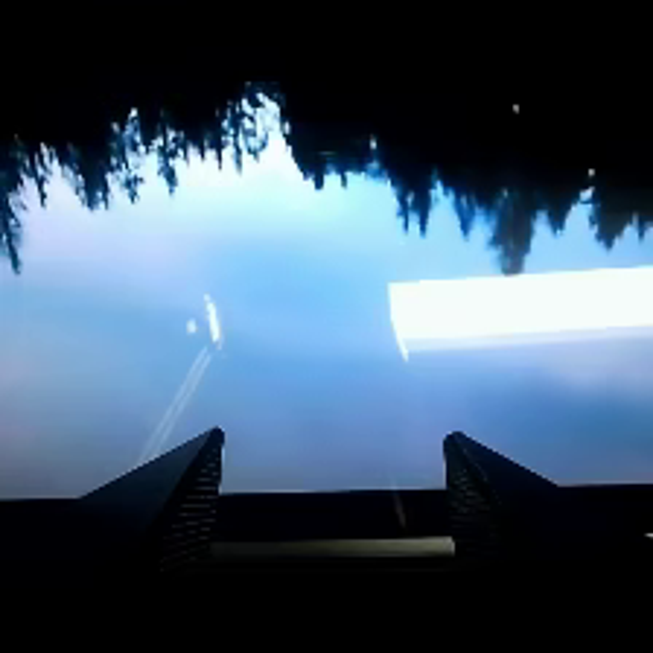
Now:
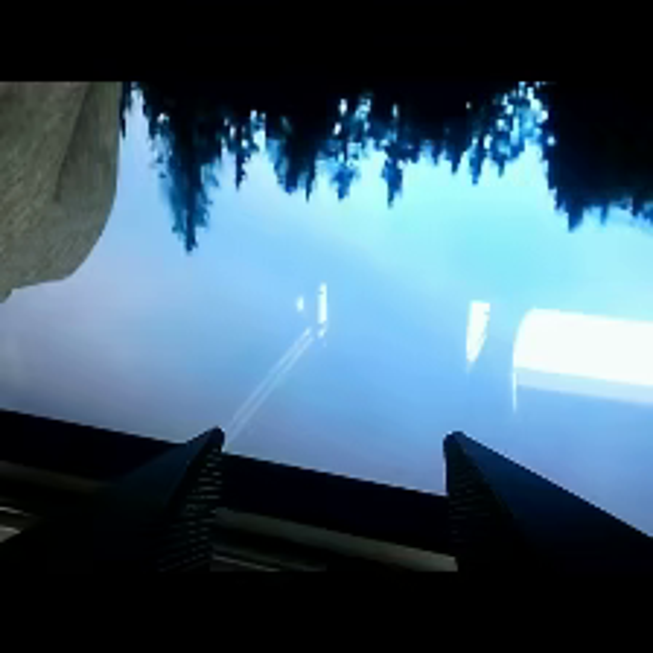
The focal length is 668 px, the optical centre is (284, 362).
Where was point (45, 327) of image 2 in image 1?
out of view
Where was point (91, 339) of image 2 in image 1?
out of view
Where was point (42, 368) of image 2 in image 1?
out of view
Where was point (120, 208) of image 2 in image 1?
out of view
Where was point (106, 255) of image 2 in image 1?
out of view
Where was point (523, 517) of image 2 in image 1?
on the gripper
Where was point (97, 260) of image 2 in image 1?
out of view
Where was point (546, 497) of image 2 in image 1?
on the gripper
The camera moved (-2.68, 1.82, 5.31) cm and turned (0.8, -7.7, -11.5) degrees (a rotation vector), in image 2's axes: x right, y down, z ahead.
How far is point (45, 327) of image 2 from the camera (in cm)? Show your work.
Match in image 1: out of view, so can't triangulate
Depth by eye ≈ 36.1 cm
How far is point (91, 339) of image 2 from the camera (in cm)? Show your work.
Match in image 1: out of view, so can't triangulate
Depth by eye ≈ 35.5 cm
